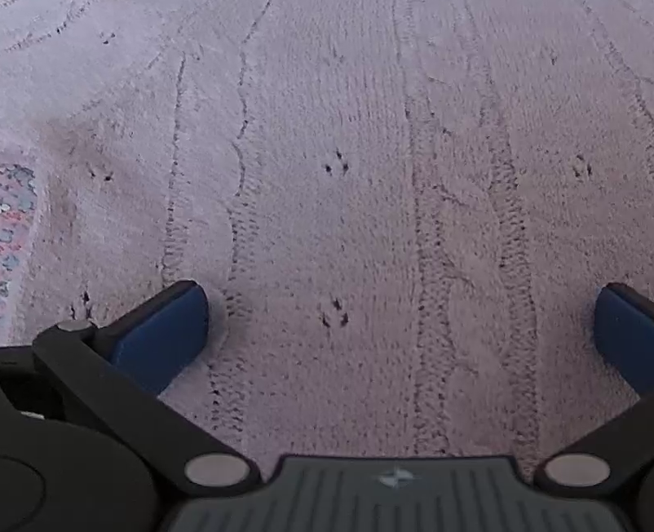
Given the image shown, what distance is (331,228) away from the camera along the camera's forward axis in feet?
0.548

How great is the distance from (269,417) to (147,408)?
0.221 ft

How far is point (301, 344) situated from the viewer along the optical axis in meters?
0.151

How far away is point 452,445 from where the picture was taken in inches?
5.15

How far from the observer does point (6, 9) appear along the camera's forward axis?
272 mm

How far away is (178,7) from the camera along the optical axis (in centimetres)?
23.5

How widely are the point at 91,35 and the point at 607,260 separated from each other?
8.71 inches

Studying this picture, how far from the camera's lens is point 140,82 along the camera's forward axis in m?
0.213

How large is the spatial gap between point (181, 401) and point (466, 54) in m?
0.144

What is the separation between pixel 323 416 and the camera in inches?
5.52

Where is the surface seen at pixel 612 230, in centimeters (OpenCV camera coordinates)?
(7.6, -0.8, 15.2)

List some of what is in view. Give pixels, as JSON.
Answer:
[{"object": "pink cable-knit cardigan", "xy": [399, 90]}]

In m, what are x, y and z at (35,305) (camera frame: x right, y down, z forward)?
(-0.087, 0.015, 0.168)

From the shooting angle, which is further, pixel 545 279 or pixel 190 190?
pixel 190 190

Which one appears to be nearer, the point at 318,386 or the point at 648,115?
the point at 318,386

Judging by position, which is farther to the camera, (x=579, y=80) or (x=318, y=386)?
(x=579, y=80)

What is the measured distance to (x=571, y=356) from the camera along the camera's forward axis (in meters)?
0.136

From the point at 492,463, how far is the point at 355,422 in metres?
0.075
